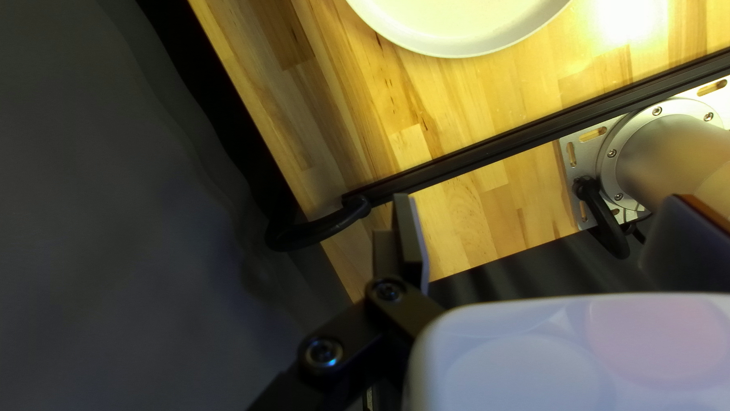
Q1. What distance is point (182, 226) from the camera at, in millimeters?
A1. The camera sees point (182, 226) at a depth of 414 mm.

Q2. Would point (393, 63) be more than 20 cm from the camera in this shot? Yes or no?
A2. Yes.

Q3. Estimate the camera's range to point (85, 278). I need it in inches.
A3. Point (85, 278) appears at a camera distance of 12.0 in.

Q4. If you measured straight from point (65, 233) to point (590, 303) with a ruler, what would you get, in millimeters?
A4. The direct distance between point (65, 233) and point (590, 303) works out to 344 mm.

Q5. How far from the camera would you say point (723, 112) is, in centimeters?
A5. The estimated depth of point (723, 112) from the camera is 44.1 cm.

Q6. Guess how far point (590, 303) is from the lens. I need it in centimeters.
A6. The estimated depth of point (590, 303) from the camera is 7.9 cm.

